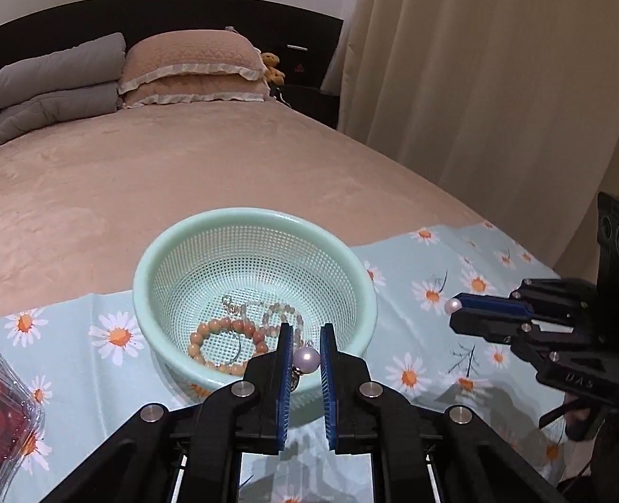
As seen in the photo, which lies farther from the camera: point (423, 114) or point (57, 260)?
point (423, 114)
Find the distance between point (217, 230) and point (423, 114). (in inches) Just the number.
50.0
Say the depth of point (217, 230). (in inches) Just the number.
11.7
farther from camera: point (354, 491) or point (283, 41)?
point (283, 41)
